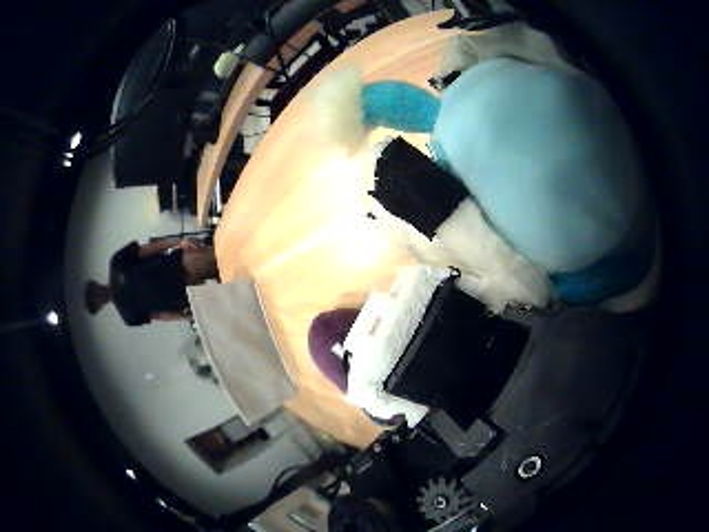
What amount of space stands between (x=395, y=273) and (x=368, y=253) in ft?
0.12

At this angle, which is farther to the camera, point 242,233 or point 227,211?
point 227,211

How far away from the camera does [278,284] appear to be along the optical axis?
30.0 centimetres

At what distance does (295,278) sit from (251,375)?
25.7 cm

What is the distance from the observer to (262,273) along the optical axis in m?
0.34

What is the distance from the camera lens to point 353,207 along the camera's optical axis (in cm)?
17.6

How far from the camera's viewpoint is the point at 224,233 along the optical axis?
1.629ft

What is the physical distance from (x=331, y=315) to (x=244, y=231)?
35.4 centimetres

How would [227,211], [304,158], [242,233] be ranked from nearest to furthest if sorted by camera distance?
[304,158]
[242,233]
[227,211]

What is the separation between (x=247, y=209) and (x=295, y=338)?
0.31m

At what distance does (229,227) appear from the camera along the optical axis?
0.45 meters

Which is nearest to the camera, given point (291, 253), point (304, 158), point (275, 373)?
point (304, 158)

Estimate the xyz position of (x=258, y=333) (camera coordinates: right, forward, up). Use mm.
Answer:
(-212, 326, -162)

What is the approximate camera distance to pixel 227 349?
10.44 inches

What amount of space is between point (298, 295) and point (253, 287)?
0.17 metres

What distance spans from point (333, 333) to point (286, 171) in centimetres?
24.6

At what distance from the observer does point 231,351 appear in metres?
0.27

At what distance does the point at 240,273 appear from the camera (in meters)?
0.44

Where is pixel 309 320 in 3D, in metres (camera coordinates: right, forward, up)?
(-0.071, 0.259, -0.096)

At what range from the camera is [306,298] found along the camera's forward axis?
0.25 metres

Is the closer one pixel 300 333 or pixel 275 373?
pixel 300 333

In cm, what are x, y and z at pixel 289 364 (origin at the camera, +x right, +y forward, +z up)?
(-15.3, 34.7, -24.8)

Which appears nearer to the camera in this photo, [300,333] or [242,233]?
[300,333]
